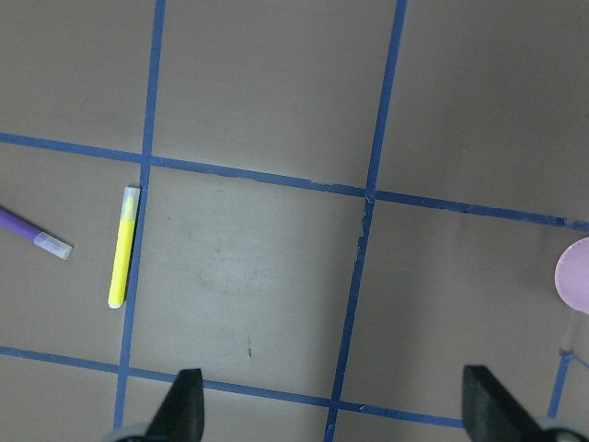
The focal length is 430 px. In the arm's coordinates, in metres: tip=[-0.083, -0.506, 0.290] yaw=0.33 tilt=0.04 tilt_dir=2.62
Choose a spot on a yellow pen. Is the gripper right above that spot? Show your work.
Yellow pen: at (117, 290)
Spot straight below the gripper: (317, 251)
Error right in the picture ≈ -0.218 m
Error up in the picture ≈ -0.037 m
Picture right, in the arm's axes = (cos(yaw), sin(yaw)) = (cos(0.33), sin(0.33)) = (0.946, 0.324)
Picture up, in the arm's axes = (-sin(yaw), cos(yaw)) = (-0.324, 0.946)
Move = error right × picture right + error up × picture up = -0.218 × (0.946, 0.324) + (-0.037) × (-0.324, 0.946) = (-0.194, -0.106) m
New position = tip + move = (-0.083, -0.506) + (-0.194, -0.106) = (-0.277, -0.612) m
Distance to move = √((-0.194)² + (-0.106)²) = 0.221 m
Lined up (within 0.02 m)? 0.221 ≥ 0.02, so no
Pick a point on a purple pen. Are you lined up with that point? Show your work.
Purple pen: at (11, 221)
Spot straight below the gripper: (317, 251)
Error right in the picture ≈ -0.326 m
Error up in the picture ≈ 0.041 m
Picture right, in the arm's axes = (cos(yaw), sin(yaw)) = (cos(0.33), sin(0.33)) = (0.946, 0.324)
Picture up, in the arm's axes = (-sin(yaw), cos(yaw)) = (-0.324, 0.946)
Move = error right × picture right + error up × picture up = -0.326 × (0.946, 0.324) + 0.041 × (-0.324, 0.946) = (-0.322, -0.067) m
New position = tip + move = (-0.083, -0.506) + (-0.322, -0.067) = (-0.405, -0.573) m
Distance to move = √((-0.322)² + (-0.067)²) = 0.329 m
Lined up (within 0.02 m)? 0.329 ≥ 0.02, so no
